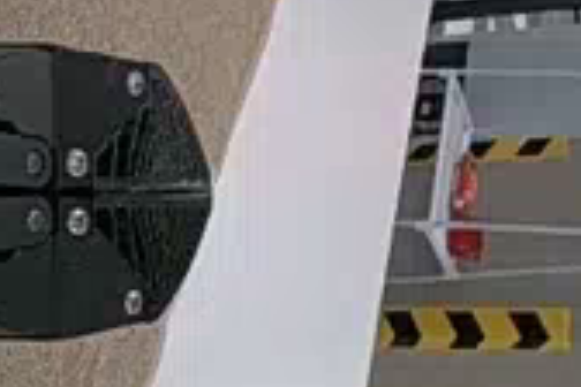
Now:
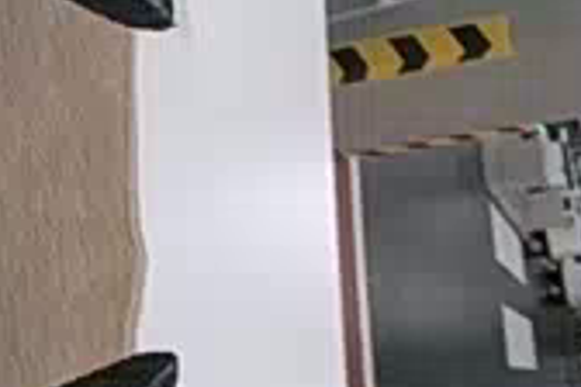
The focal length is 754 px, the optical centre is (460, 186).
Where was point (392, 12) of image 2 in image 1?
[456, 285]
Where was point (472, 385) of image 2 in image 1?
out of view
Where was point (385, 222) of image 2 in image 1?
out of view
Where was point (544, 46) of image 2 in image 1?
out of view
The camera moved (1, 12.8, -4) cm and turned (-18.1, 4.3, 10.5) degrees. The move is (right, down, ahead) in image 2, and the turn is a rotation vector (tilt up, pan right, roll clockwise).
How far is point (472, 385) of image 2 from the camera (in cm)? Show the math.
Match in image 1: out of view, so can't triangulate
Estimated depth ≈ 497.9 cm
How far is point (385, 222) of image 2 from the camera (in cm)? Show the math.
Match in image 1: out of view, so can't triangulate
Estimated depth ≈ 366.2 cm
